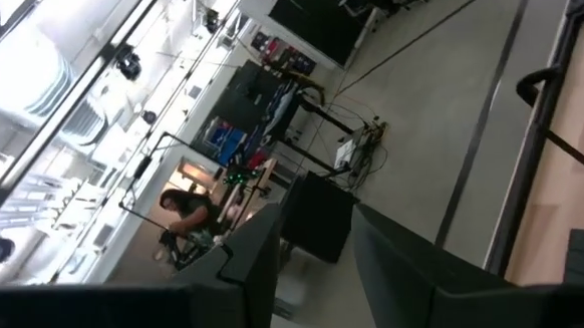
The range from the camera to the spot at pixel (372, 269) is 8.5 centimetres.
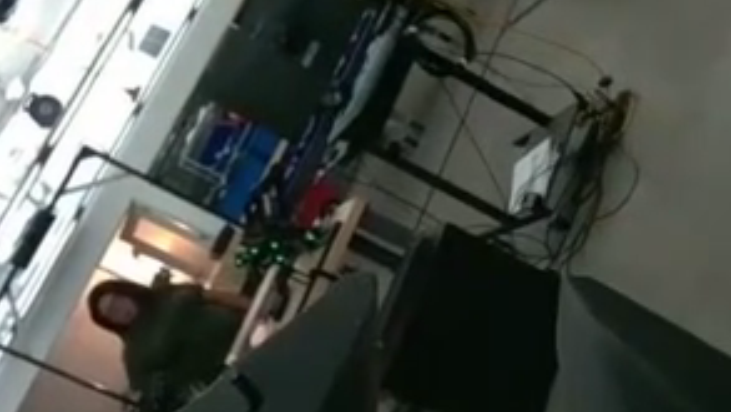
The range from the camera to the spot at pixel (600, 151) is 313.6 centimetres.
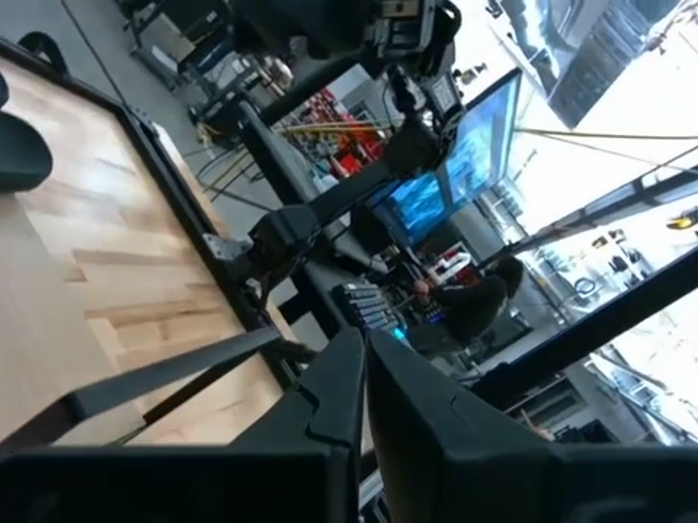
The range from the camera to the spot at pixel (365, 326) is 109.4 centimetres.
